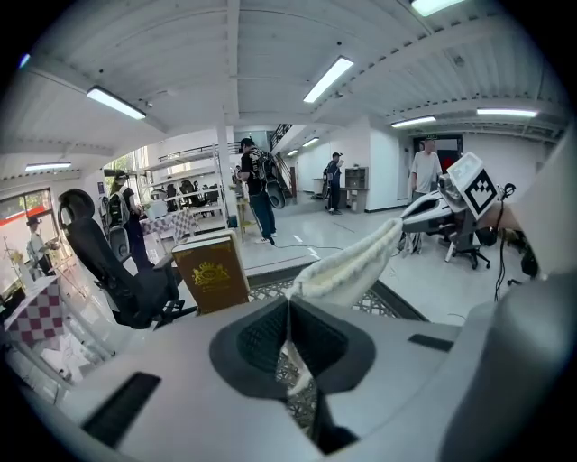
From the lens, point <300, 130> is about 151.8 inches away.
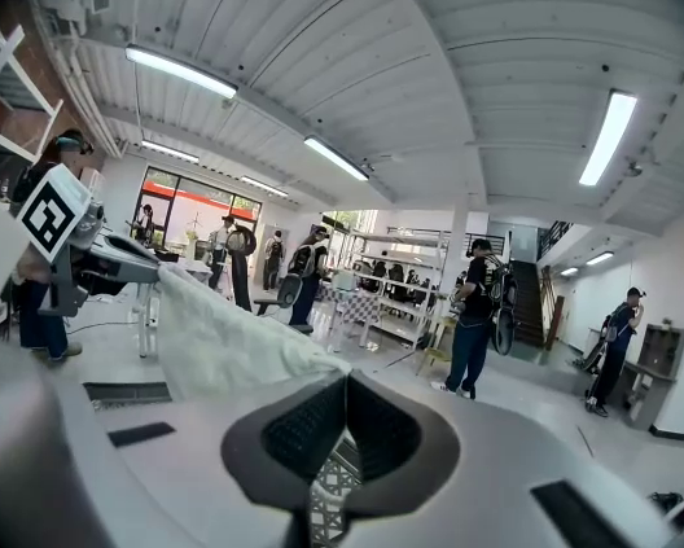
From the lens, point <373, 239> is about 161.1 inches away.
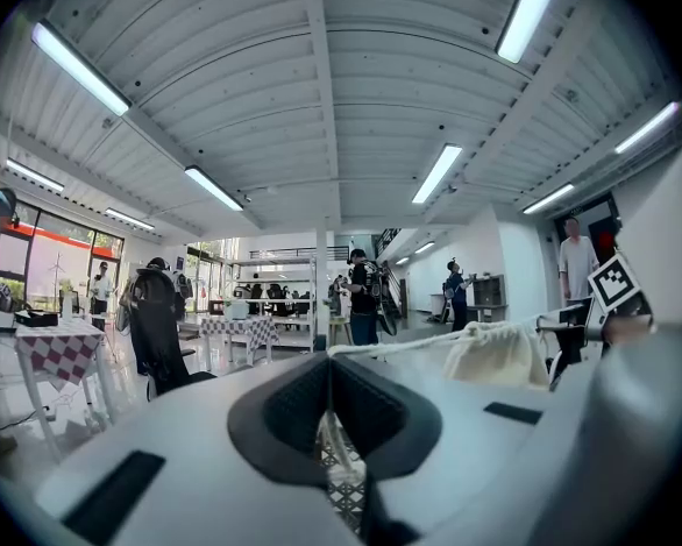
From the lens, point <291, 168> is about 88.3 inches away.
